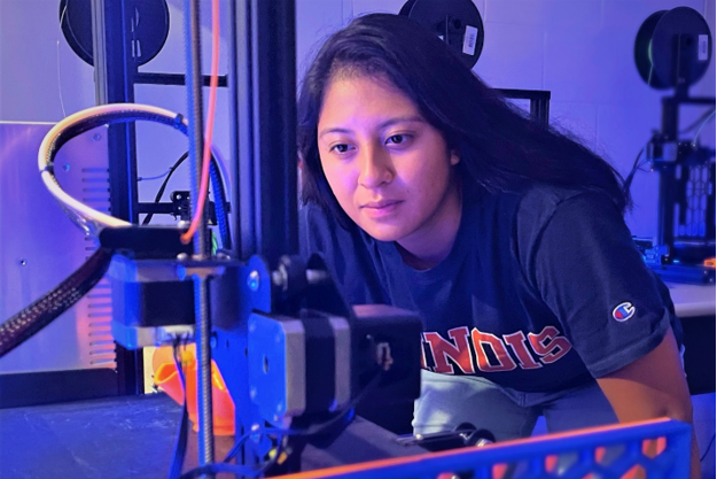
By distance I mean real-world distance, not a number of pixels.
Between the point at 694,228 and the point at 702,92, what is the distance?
19.7 inches

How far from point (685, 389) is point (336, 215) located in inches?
23.5

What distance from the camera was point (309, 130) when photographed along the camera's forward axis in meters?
1.02

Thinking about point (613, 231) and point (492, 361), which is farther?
point (492, 361)

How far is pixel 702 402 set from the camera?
1825 millimetres

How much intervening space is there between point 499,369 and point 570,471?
0.75 m

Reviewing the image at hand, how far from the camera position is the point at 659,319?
82cm

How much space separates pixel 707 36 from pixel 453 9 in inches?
37.6

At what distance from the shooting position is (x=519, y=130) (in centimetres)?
104

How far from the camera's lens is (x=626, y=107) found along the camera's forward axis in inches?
105

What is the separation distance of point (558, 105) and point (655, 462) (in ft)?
7.83

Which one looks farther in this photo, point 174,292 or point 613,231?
point 613,231

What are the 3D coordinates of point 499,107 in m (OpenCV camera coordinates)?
(0.22, -0.20, 1.02)

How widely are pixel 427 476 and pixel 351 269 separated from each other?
2.77 feet

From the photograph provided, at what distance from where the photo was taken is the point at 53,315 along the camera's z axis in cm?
39

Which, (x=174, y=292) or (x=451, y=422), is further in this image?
(x=451, y=422)

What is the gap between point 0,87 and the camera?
6.55ft

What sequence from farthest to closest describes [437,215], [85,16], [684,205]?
[684,205] → [85,16] → [437,215]

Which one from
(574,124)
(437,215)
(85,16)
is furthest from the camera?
(574,124)

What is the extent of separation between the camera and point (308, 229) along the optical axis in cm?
117

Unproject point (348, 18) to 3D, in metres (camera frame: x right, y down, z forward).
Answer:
(-0.04, -0.77, 2.31)

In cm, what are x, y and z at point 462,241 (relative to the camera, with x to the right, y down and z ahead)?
(16, 0, 103)

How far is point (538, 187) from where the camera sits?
0.94 metres
